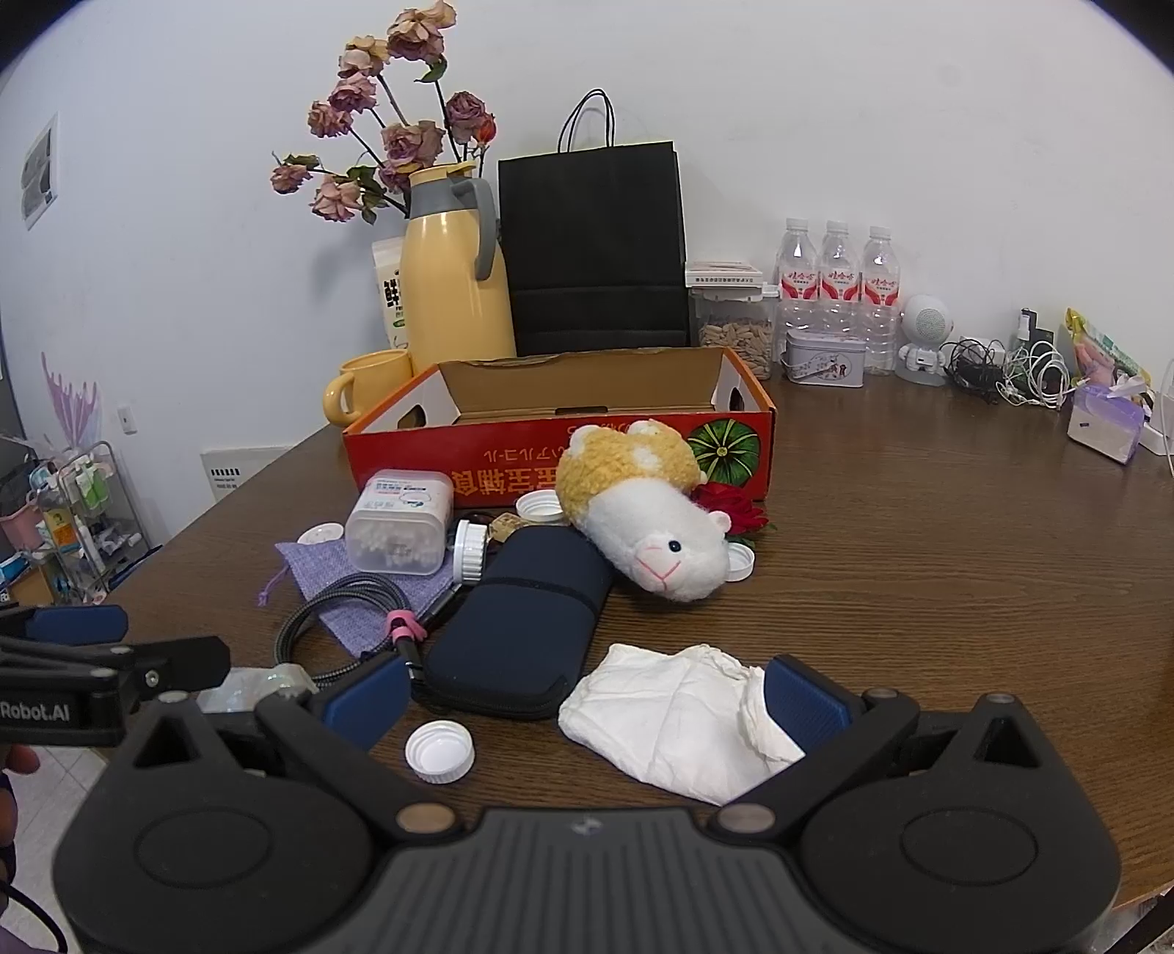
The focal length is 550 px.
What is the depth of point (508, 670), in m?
0.235
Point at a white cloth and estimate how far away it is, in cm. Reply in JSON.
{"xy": [687, 723], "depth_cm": 21.8}
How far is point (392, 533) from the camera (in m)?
0.320
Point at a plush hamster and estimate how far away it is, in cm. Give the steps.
Pixel: (621, 488)
Edges: (577, 430), (726, 578)
Span in the image = sqrt((726 - 577)^2 + (578 - 430)^2) = 210 px
Real span: about 11.8 cm
Depth = focal length * real span / span in the image = 550 * 11.8 / 210 = 30.9 cm
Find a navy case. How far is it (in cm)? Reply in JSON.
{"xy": [511, 654], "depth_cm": 24.4}
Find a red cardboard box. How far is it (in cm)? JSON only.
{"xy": [495, 425], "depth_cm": 37.7}
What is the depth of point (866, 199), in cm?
61.9
